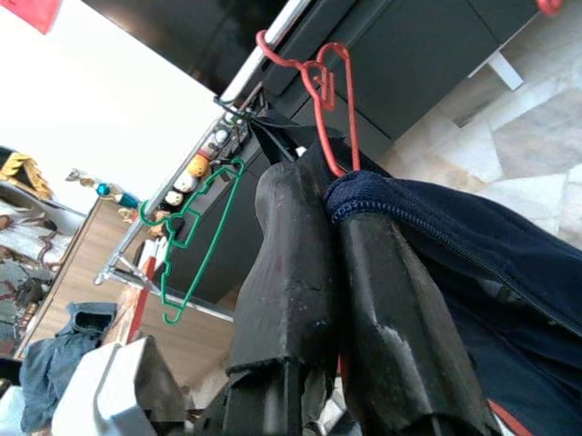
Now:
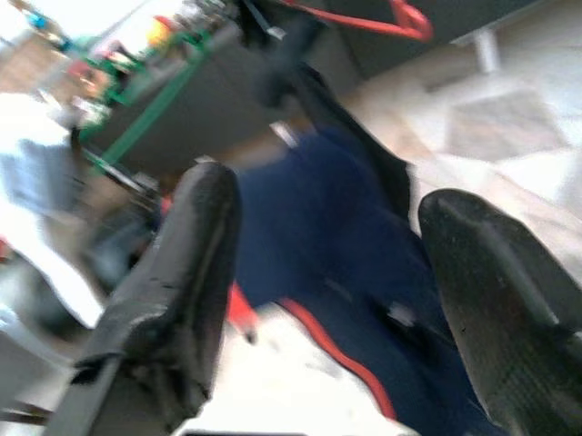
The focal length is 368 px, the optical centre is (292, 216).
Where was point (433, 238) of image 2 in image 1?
on the gripper
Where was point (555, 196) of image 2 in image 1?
out of view
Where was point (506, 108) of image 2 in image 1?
[552, 114]
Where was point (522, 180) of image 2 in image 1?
out of view
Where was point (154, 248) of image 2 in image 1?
on the gripper
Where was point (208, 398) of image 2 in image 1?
on the gripper
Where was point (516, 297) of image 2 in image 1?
on the gripper
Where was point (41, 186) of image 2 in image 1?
out of view
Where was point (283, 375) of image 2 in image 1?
out of view
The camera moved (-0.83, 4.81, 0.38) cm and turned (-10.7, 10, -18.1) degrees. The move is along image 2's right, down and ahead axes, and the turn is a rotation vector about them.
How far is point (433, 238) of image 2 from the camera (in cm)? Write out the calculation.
Same point in image 1: it moves with the camera, so can't triangulate
Depth ~ 9.1 cm
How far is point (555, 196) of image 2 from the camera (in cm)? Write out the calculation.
Same point in image 1: out of view, so can't triangulate
Depth ~ 83.3 cm
